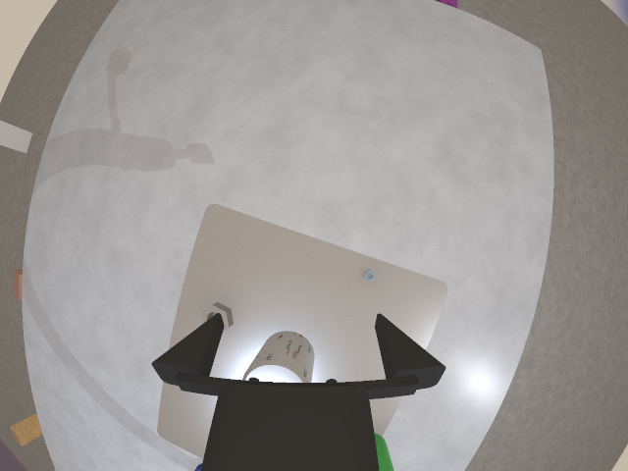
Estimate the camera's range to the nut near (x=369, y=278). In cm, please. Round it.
around 36 cm
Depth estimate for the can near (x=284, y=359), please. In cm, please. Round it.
around 26 cm
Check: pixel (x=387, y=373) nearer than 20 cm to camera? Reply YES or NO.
YES
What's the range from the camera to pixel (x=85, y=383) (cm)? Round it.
around 38 cm
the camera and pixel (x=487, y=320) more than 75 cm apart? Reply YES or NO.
NO
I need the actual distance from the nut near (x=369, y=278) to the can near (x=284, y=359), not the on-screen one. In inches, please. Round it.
around 6 in
